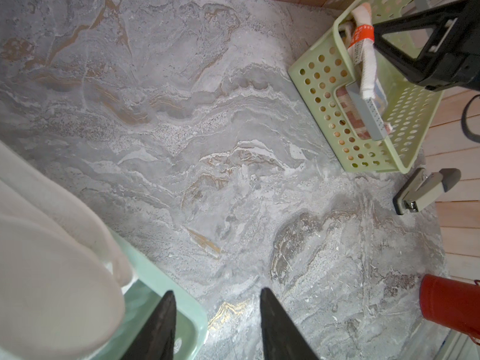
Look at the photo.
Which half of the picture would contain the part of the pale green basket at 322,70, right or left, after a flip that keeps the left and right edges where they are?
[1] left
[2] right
[2] right
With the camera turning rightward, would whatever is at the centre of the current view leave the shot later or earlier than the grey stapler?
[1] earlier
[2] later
[1] earlier
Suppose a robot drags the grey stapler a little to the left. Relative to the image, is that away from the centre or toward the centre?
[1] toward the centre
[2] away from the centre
[1] toward the centre
